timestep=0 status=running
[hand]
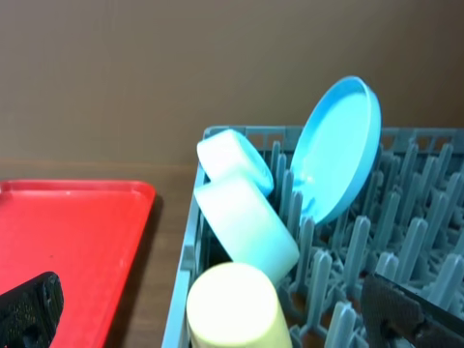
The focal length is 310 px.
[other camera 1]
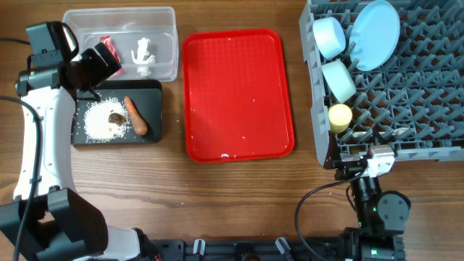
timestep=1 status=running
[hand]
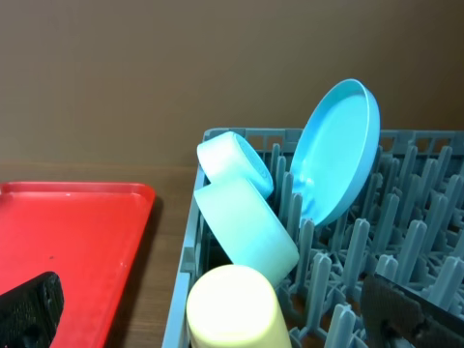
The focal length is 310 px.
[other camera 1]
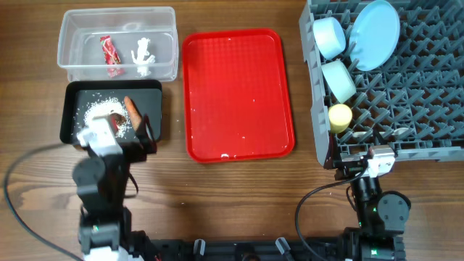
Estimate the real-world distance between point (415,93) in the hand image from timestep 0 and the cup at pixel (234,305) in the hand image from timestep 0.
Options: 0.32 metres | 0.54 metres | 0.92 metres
0.54 metres
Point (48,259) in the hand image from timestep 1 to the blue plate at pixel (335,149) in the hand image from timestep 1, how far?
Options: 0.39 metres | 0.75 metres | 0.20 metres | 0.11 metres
0.39 metres
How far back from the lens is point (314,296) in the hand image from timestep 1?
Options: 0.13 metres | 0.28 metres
0.28 metres
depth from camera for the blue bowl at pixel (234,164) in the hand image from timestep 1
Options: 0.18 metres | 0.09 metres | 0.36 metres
0.36 metres
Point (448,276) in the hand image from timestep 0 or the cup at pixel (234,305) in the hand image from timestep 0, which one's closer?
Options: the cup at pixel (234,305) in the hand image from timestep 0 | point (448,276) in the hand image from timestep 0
the cup at pixel (234,305) in the hand image from timestep 0
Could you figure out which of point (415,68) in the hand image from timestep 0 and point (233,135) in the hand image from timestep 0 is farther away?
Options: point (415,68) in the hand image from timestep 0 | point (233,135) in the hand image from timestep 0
point (415,68) in the hand image from timestep 0
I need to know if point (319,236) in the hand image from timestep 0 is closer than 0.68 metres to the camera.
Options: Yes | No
Yes
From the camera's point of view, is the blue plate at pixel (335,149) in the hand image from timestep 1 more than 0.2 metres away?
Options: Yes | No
Yes
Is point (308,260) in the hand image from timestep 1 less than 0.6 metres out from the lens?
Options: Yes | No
Yes
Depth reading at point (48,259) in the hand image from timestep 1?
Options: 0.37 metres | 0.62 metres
0.37 metres
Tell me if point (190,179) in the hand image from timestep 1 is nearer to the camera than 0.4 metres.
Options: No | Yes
No
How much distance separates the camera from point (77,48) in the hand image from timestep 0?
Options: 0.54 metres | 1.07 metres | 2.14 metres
0.54 metres
